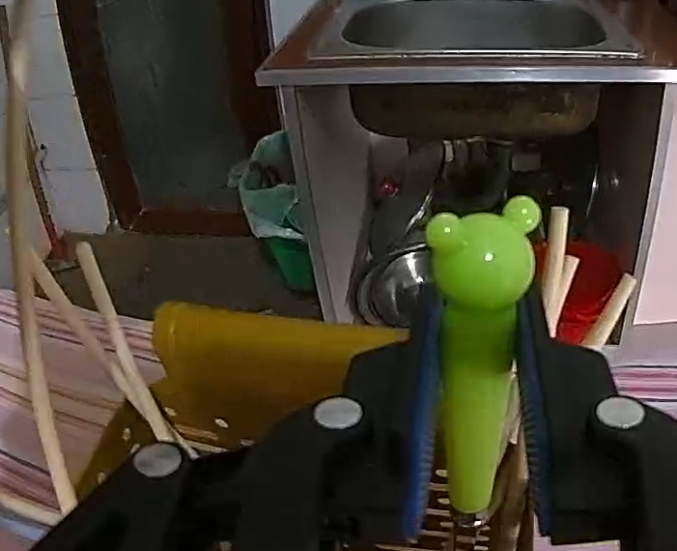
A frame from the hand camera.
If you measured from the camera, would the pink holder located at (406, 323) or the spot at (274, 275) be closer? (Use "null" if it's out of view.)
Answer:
null
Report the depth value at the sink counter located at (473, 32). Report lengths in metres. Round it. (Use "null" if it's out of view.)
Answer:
~0.89 m
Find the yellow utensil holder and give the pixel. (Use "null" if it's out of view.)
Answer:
(239, 351)
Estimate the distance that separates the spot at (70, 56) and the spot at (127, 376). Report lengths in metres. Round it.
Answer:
~1.65 m
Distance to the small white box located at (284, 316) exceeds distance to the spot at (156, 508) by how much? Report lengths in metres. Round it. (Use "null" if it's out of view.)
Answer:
null
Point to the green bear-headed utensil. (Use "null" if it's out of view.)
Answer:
(481, 264)
